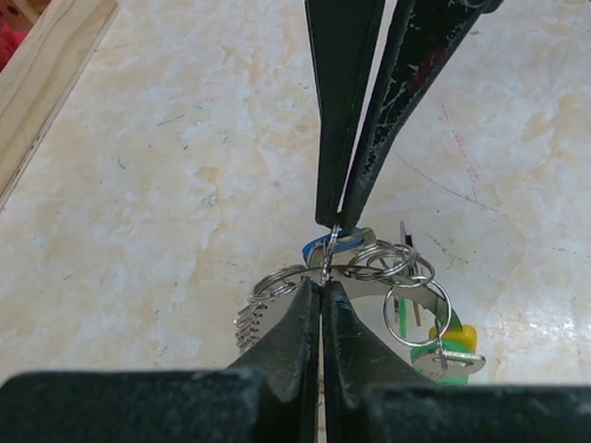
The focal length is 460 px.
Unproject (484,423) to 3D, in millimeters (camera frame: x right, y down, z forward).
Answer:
(13, 14, 31)

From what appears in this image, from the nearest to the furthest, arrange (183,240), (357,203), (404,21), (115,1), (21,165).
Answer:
(404,21), (357,203), (183,240), (21,165), (115,1)

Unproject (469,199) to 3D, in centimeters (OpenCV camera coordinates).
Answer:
(11.1, -1.4, 28.6)

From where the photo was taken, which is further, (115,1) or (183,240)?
(115,1)

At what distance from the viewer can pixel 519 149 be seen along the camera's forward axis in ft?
0.97

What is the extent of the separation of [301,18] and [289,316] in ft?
1.24

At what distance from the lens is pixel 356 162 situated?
4.91 inches

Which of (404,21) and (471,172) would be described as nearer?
(404,21)

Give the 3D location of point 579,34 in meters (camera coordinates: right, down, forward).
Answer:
(0.212, -0.139, 0.331)

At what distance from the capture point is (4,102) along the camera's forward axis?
1.300ft

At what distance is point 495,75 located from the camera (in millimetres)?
332

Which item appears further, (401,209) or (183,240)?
(183,240)

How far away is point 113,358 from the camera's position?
29.7cm

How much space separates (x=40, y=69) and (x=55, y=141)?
2.62 inches

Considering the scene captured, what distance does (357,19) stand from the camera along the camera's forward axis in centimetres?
10.0

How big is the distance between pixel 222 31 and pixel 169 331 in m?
0.30

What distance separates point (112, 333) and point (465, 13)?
0.950 feet

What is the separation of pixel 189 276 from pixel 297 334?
0.743 ft

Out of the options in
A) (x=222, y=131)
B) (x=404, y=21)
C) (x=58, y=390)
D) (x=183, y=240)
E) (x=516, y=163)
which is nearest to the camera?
(x=58, y=390)

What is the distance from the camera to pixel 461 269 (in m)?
0.26

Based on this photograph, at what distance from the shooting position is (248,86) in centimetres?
39.7

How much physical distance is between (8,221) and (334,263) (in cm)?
34.1

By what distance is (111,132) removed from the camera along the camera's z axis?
0.41 meters
